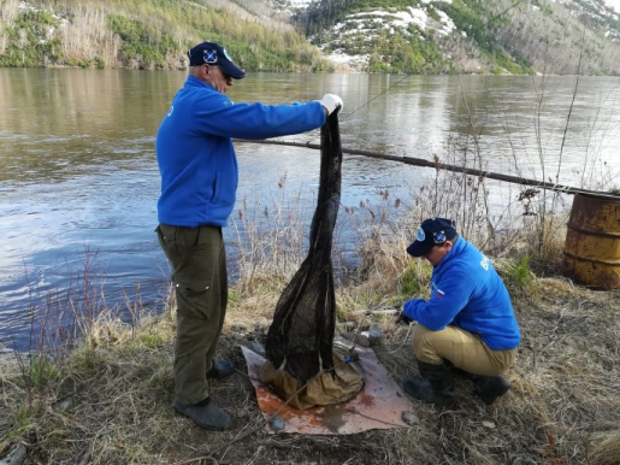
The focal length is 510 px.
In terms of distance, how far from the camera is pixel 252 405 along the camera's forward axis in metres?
3.34

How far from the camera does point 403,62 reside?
263 feet

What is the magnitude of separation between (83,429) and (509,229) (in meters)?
5.90

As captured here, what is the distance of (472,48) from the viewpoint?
6.87m

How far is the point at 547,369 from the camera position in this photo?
3829mm

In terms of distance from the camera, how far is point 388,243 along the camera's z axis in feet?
23.8

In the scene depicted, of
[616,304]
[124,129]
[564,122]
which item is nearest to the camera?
[616,304]

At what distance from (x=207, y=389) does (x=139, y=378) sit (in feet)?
1.79

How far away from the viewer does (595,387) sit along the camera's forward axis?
3.59 metres

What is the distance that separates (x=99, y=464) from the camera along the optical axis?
2.74 metres

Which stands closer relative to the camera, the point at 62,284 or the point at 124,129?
the point at 62,284

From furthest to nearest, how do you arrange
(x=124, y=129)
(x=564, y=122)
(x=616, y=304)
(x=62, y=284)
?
1. (x=564, y=122)
2. (x=124, y=129)
3. (x=62, y=284)
4. (x=616, y=304)

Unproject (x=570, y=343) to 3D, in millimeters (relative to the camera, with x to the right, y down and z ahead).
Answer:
(2126, 910, 4221)

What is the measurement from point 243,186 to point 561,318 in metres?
8.56

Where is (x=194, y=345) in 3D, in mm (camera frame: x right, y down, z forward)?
(-694, 676, 3082)

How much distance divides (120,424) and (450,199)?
5867 millimetres

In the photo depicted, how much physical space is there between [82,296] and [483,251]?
16.4 ft

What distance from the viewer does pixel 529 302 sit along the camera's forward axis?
5.01 m

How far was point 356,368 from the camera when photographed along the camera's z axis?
3773mm

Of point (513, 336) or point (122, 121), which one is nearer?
point (513, 336)

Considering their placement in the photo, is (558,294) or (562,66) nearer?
(558,294)

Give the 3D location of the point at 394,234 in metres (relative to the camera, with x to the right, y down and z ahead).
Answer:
(1.24, 0.03, 7.59)

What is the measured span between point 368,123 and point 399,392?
19366 mm
